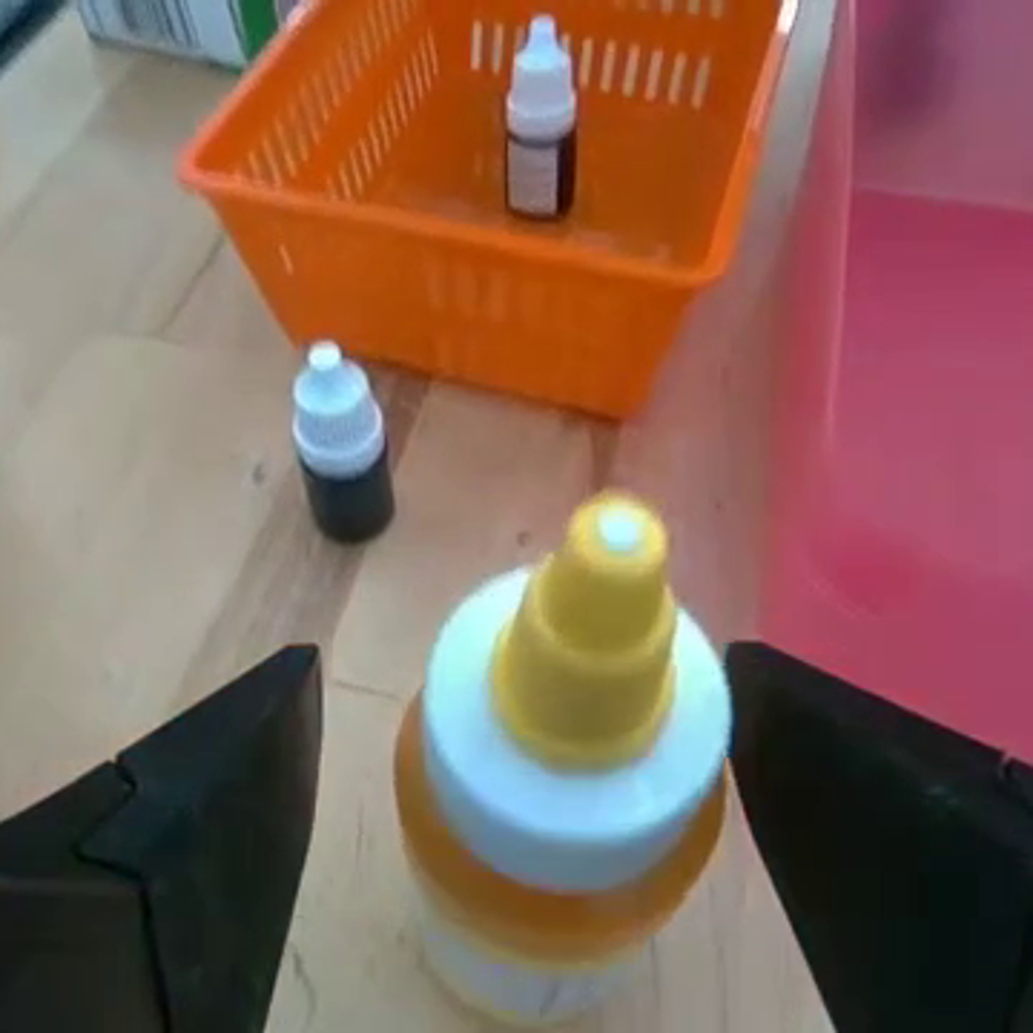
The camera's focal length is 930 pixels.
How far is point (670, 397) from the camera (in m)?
0.226
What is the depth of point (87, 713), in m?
0.185
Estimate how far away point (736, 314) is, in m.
0.241
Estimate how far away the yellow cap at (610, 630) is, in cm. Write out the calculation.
Physical size ≈ 1.4 cm
Endpoints: (509, 625), (672, 634)
Apparent size = √((672 - 509)² + (634 - 625)²) = 163 px
Depth = focal length · physical size / apparent size = 930 · 1.4 / 163 = 8.0 cm
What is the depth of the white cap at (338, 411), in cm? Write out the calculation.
Physical size ≈ 2.5 cm
Endpoints: (338, 351), (338, 477)
Apparent size = 477 - 351 = 126 px
Depth = focal length · physical size / apparent size = 930 · 2.5 / 126 = 18.5 cm
